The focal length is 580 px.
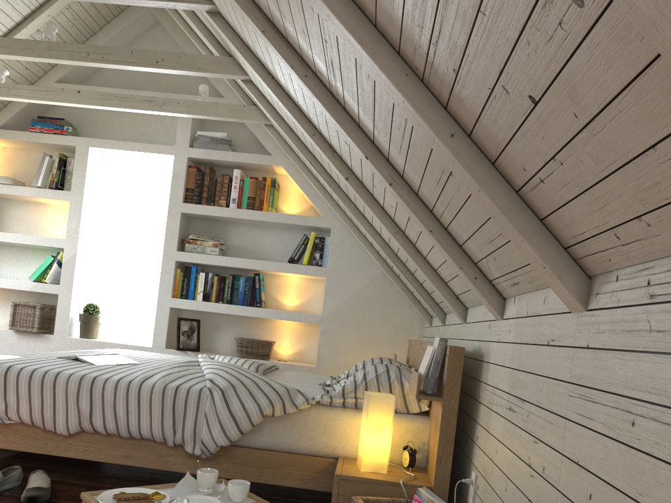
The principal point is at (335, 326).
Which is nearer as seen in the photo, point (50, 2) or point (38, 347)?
point (50, 2)

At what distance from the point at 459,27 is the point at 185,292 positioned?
3.44m

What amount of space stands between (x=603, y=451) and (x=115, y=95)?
3.47 metres

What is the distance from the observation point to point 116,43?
4.08m

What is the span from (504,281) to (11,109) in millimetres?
3988

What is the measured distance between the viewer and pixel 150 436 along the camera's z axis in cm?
203

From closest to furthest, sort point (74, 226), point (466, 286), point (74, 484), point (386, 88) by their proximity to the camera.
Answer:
point (386, 88)
point (466, 286)
point (74, 484)
point (74, 226)

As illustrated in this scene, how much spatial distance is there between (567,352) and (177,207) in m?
3.39

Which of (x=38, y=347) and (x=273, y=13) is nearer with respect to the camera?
(x=273, y=13)

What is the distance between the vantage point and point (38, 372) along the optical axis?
2071mm

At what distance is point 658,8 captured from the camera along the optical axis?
0.40 meters

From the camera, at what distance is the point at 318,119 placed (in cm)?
203

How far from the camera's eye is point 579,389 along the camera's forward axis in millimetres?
937

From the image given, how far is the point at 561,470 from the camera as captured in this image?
978 mm

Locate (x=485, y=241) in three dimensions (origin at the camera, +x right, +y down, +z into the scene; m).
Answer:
(0.34, -0.19, 1.31)

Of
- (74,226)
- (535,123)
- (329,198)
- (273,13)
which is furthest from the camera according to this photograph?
(74,226)

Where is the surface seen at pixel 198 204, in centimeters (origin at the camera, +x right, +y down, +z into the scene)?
(-94, -84, 396)

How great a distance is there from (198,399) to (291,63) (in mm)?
1128

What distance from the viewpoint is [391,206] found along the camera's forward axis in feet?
6.57

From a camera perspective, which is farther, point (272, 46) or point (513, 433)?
point (272, 46)

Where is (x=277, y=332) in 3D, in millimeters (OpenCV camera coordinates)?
(-412, 43, 4092)

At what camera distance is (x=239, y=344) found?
3885 millimetres

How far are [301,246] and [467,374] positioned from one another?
85.3 inches
